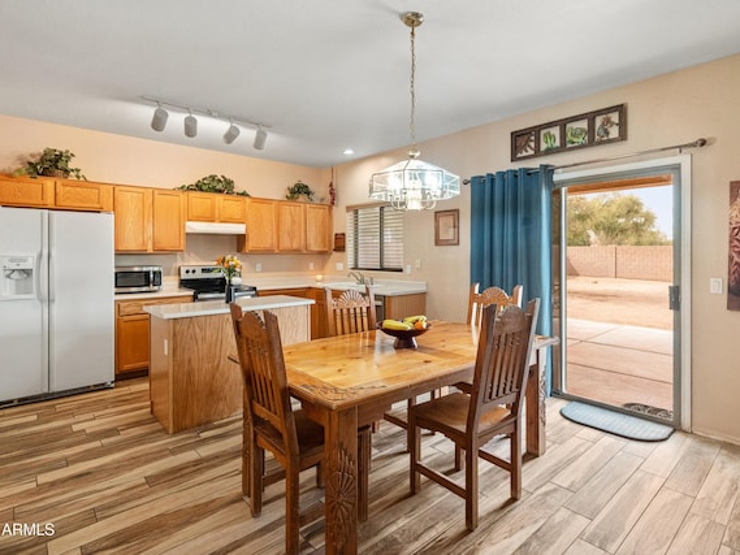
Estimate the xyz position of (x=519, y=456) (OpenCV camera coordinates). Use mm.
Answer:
(808, 969, 2222)

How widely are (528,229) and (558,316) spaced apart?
855 millimetres

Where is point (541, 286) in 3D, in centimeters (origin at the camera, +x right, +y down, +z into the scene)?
(154, 8, 369)

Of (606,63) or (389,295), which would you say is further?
(389,295)

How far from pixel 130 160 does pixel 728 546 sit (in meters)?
5.91

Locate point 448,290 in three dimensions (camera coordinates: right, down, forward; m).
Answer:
(0.89, 0.15, 4.72)

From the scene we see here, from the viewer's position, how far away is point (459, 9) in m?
2.31

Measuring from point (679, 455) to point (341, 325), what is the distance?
2.43 meters

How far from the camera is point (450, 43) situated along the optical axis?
2.67 meters

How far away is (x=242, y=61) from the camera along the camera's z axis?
116 inches

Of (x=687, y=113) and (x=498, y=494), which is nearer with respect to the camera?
(x=498, y=494)

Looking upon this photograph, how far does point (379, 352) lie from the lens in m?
2.37

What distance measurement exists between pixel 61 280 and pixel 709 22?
17.1 ft

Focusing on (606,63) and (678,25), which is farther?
(606,63)

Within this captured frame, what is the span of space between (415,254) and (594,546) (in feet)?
11.8

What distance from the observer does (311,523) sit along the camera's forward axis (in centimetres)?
198

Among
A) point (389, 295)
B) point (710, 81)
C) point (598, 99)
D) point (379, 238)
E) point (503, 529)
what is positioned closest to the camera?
point (503, 529)

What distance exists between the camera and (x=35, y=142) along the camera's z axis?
429 cm

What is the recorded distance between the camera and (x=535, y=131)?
12.5 ft

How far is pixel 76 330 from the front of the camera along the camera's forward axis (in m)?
3.88

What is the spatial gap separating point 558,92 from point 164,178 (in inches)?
173

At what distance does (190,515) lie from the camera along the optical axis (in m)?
2.15

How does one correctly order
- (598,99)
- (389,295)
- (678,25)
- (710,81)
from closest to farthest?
(678,25)
(710,81)
(598,99)
(389,295)
